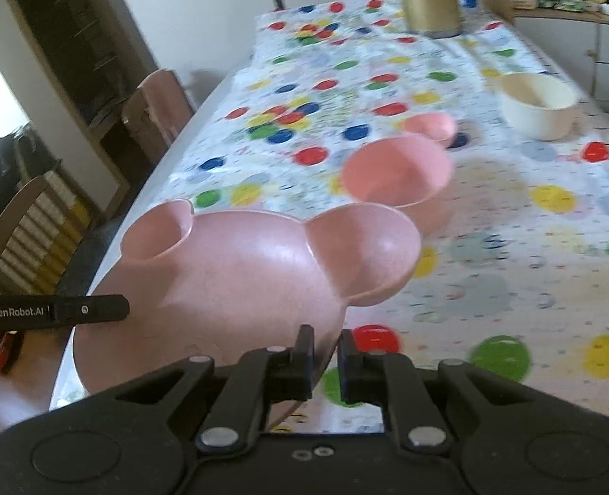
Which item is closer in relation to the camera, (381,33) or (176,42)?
(381,33)

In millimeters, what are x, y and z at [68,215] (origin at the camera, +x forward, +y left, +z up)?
(1185, 956, 133)

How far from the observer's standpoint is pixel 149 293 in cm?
21.7

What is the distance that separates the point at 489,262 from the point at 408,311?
0.091 meters

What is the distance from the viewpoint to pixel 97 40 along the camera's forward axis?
93.11 inches

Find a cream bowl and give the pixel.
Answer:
(540, 105)

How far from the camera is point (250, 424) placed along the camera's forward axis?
0.060 m

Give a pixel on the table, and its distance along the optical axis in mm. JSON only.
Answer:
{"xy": [545, 234], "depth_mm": 285}

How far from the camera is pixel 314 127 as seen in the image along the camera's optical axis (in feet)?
1.748

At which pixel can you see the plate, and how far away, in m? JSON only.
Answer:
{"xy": [219, 282], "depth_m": 0.205}

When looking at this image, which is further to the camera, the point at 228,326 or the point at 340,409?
the point at 340,409

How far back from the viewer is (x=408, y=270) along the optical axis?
0.490 feet

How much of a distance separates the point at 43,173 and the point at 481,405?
7.452ft

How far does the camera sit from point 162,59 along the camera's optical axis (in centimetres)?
125.7

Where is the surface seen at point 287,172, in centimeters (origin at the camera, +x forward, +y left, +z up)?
(47.6, 2.4, 10.2)

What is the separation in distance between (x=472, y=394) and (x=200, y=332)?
0.163 metres

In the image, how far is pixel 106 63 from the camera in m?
2.511

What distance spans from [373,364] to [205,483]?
0.061m

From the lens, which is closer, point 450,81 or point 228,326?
point 228,326

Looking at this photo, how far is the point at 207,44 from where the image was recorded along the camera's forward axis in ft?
3.901
